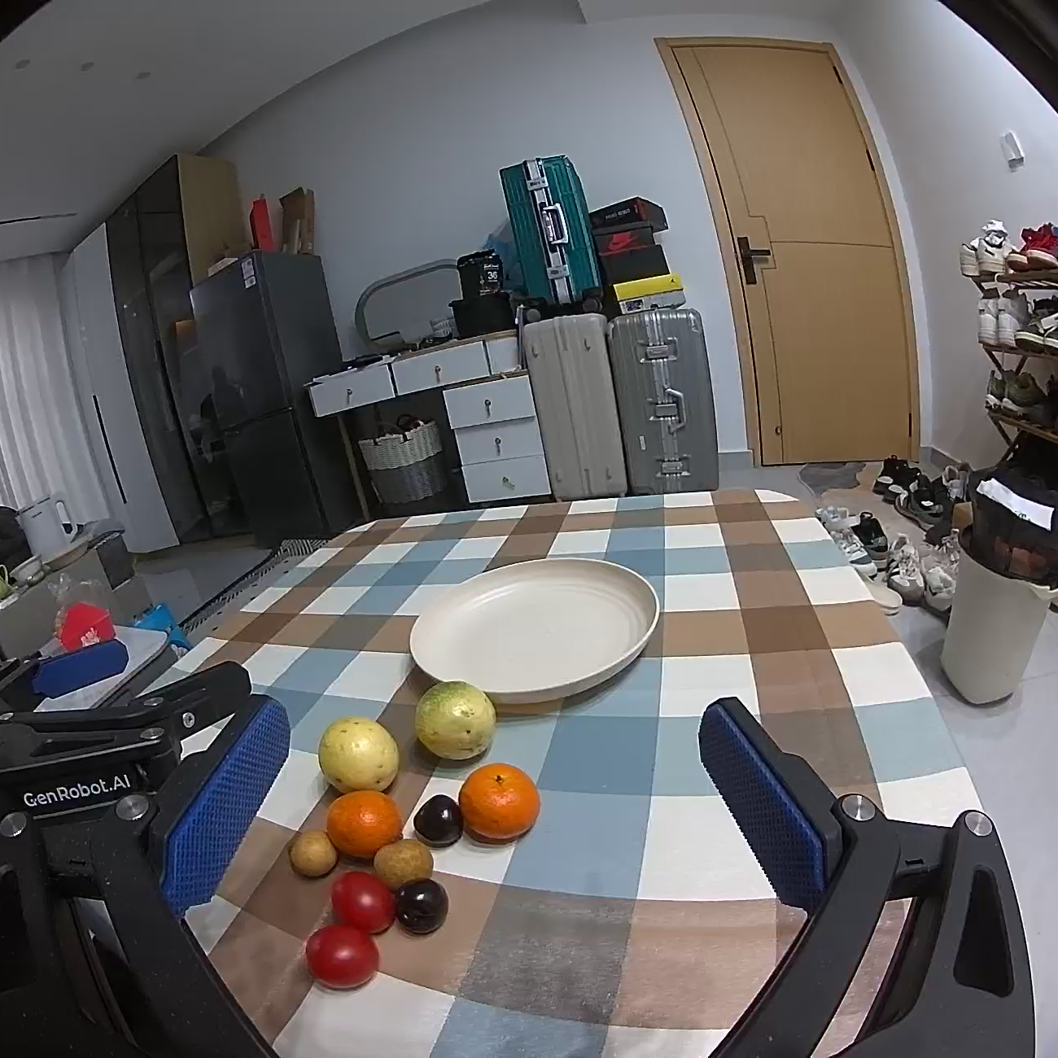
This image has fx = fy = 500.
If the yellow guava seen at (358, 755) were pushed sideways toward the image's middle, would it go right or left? right
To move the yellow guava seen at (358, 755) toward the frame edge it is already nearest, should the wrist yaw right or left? right
